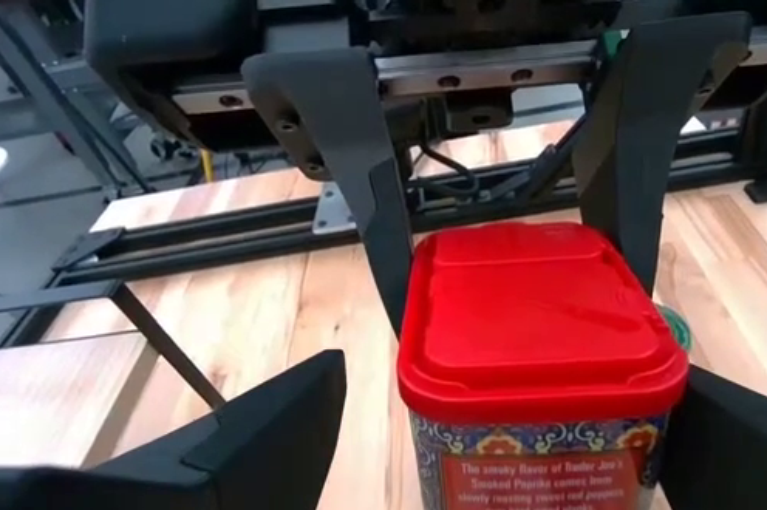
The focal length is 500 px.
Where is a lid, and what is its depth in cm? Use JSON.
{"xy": [540, 345], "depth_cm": 7.9}
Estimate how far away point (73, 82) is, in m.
2.064
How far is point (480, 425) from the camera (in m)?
0.077
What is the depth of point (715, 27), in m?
0.111
